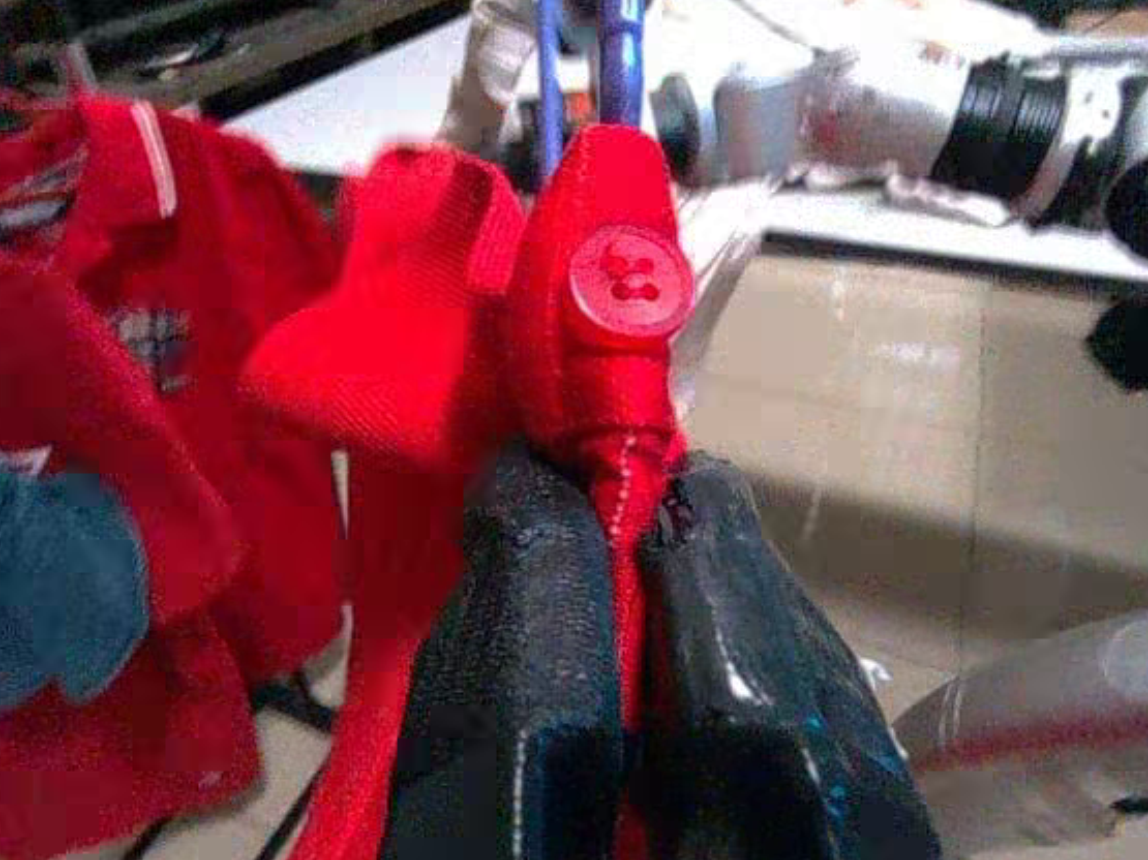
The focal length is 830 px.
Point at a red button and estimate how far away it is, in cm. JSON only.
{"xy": [633, 288], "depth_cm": 8.1}
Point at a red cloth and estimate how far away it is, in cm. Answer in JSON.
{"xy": [13, 364], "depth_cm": 53.0}
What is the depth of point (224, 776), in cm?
84.6
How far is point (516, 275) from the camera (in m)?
0.09
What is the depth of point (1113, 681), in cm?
40.2
